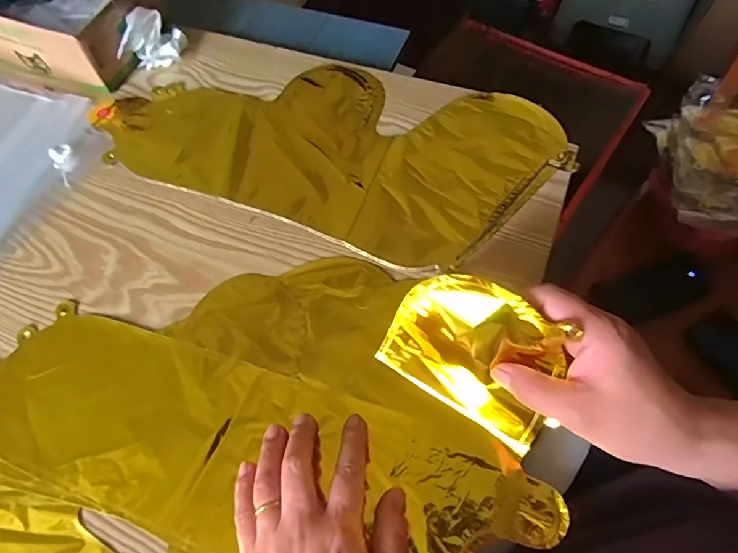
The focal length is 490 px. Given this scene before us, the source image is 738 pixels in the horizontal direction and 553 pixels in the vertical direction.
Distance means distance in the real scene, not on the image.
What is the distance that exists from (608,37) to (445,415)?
179.8 centimetres

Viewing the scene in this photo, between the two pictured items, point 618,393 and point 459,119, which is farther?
point 459,119

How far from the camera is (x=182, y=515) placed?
0.323 meters

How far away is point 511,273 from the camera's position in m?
0.402

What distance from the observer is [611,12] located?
1.666m

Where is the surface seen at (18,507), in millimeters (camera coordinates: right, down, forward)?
(-240, 158, 330)

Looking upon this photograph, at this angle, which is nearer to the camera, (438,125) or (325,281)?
(325,281)

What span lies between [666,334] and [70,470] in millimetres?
765

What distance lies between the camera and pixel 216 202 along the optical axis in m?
0.449

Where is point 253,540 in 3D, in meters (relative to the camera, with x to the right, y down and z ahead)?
(-0.069, 0.159, 0.294)

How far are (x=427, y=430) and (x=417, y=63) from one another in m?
0.934

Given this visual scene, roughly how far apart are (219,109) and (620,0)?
1653 mm

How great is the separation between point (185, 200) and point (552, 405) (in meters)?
0.352

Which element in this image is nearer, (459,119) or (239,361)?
(239,361)

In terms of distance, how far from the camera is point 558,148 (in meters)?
0.456

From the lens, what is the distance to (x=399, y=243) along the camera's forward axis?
1.370ft

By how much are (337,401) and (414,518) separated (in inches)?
3.61

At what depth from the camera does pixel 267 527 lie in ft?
0.954

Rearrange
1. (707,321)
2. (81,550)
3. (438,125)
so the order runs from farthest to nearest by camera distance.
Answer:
(707,321)
(438,125)
(81,550)

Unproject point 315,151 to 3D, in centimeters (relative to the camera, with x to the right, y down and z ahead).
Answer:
(-5.1, -11.9, 46.8)

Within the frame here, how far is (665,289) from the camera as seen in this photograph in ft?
2.478

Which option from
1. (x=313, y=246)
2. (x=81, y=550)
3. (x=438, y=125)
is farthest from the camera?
(x=438, y=125)

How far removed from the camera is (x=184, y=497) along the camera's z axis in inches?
12.93
